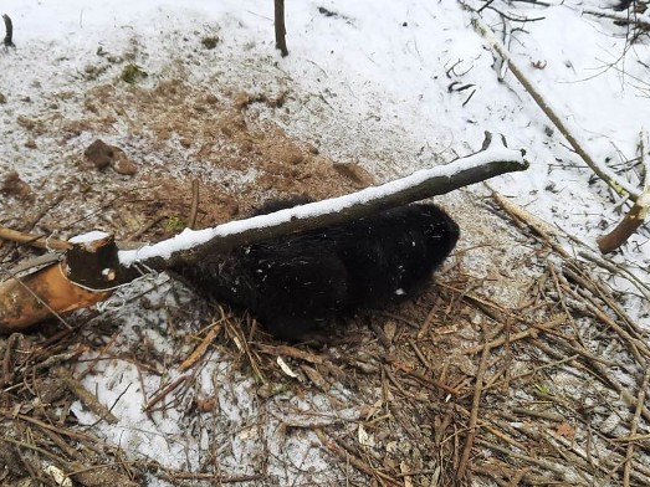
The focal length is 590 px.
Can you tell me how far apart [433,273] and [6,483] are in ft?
7.64

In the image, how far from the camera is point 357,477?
2.52m

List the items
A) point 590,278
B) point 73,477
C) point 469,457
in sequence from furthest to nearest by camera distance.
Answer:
point 590,278 > point 469,457 > point 73,477

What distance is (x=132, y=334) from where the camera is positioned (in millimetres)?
2666

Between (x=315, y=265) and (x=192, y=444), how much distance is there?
96 centimetres

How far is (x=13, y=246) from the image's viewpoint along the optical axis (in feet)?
9.20

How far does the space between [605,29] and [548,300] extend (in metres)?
3.81

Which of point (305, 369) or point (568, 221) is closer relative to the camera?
point (305, 369)

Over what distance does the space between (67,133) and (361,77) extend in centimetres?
239

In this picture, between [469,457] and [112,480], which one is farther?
[469,457]

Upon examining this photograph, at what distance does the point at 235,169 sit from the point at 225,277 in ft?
3.82

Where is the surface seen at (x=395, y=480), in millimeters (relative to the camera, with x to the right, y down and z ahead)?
(295, 1005, 2539)

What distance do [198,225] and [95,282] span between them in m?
0.95

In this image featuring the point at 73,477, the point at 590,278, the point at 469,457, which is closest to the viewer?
the point at 73,477

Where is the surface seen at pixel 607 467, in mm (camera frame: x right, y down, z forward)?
(1291, 1035, 2854)

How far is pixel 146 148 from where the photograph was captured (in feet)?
11.8

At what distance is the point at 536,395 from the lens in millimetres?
3082

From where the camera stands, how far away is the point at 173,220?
3.15m

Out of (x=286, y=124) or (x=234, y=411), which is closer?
(x=234, y=411)

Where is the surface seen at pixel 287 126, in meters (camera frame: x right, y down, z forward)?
(-0.27, -0.85, 4.23)

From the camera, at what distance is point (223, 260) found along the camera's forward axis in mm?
2699

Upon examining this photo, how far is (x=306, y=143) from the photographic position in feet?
13.6

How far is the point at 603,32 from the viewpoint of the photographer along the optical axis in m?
6.04
